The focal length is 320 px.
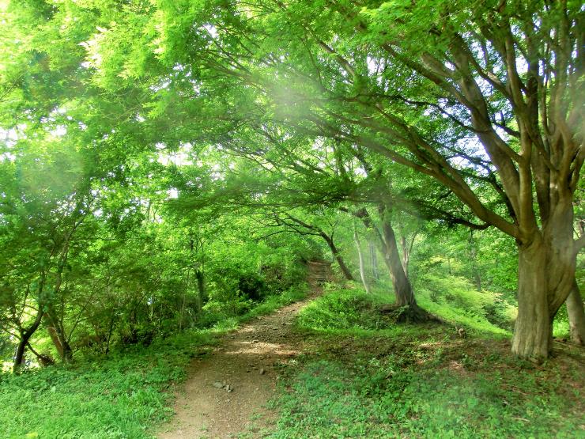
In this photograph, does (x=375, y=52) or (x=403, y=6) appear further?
(x=375, y=52)

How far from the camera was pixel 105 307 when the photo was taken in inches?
289

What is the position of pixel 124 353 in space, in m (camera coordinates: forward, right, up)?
(7.31, -3.88, -3.09)

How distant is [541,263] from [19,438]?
25.2ft

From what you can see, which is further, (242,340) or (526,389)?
(242,340)

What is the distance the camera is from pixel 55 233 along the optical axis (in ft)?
21.3

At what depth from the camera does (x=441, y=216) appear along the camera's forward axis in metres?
6.34

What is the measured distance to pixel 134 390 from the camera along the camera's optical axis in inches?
209

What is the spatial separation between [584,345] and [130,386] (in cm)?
882

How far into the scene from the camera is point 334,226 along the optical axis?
14.6m

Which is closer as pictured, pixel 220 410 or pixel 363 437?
pixel 363 437

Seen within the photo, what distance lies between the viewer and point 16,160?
5.65 m

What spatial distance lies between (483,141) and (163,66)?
502 centimetres

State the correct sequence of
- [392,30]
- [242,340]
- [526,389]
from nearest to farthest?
[392,30] → [526,389] → [242,340]

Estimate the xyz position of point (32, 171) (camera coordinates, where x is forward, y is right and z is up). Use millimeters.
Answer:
(5625, -4631, 857)

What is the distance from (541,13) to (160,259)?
8.44m

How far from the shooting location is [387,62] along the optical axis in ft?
20.6

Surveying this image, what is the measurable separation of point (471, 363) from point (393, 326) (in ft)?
16.0

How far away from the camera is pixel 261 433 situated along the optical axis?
4188mm

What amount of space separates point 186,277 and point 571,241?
9.82 metres

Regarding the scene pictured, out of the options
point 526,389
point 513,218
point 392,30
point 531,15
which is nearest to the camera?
point 392,30

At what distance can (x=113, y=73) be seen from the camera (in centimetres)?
365

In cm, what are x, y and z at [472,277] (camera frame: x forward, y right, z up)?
(2783, 1582, -508)
